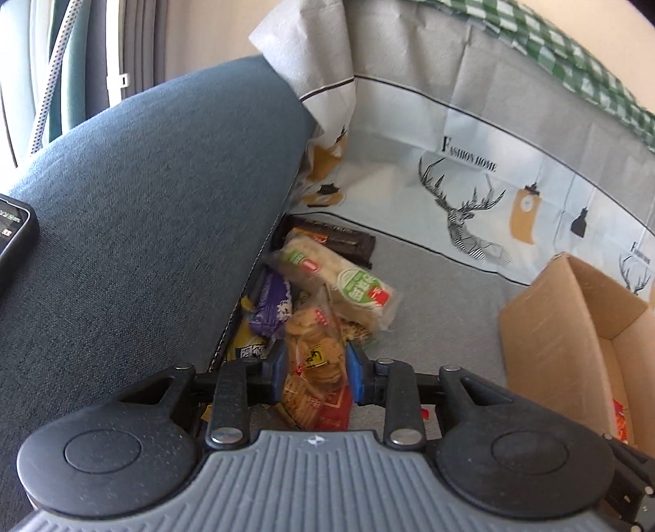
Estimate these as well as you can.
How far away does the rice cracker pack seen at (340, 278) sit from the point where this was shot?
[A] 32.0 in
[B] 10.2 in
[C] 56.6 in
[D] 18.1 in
B
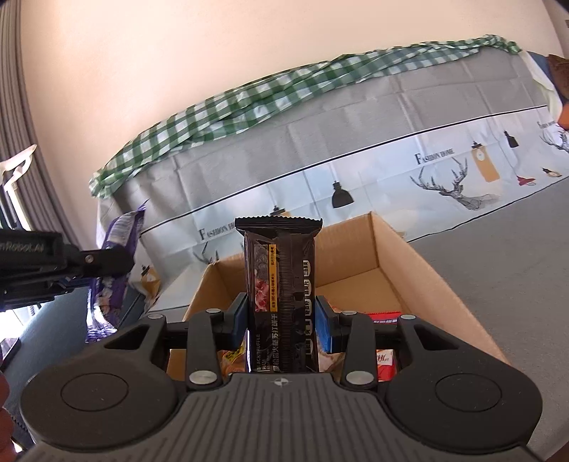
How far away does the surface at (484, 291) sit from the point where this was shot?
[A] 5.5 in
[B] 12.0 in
B
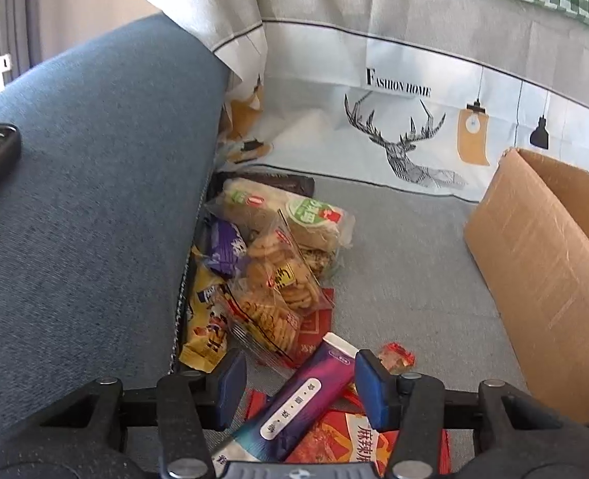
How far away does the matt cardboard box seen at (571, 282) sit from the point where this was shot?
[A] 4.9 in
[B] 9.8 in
B
